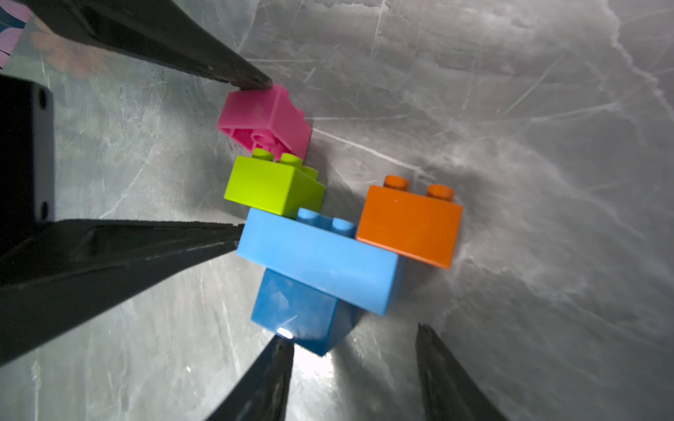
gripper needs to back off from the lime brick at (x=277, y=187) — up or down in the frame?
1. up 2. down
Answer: 2.
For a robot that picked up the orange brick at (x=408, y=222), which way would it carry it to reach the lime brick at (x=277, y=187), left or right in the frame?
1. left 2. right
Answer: 1.
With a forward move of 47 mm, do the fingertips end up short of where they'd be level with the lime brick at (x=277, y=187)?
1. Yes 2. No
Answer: 2.
